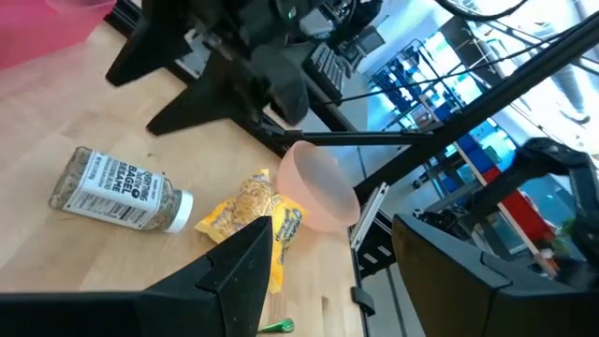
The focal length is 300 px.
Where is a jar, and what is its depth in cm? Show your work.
Pixel: (107, 190)
Endpoints: (113, 223), (134, 166)
Span in pixels = √((134 − 113)² + (223 − 166)²) = 61 px
Real span ≈ 5.4 cm
Depth = focal length × real span / span in pixels = 300 × 5.4 / 61 = 26.6 cm
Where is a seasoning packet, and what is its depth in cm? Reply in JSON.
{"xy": [256, 202], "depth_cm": 37.4}
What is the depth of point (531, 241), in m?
2.823
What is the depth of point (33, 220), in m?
0.234
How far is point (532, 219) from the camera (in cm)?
286.9
